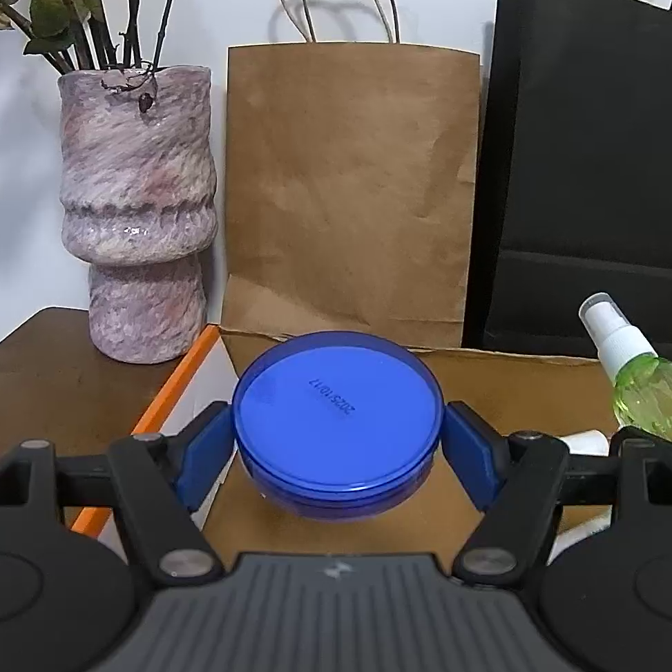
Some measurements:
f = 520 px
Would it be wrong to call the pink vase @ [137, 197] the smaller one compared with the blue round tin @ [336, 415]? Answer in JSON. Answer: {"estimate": "yes"}
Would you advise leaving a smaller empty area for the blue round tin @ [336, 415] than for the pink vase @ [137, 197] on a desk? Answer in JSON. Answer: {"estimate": "yes"}
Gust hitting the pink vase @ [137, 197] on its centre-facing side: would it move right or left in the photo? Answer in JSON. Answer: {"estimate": "left"}
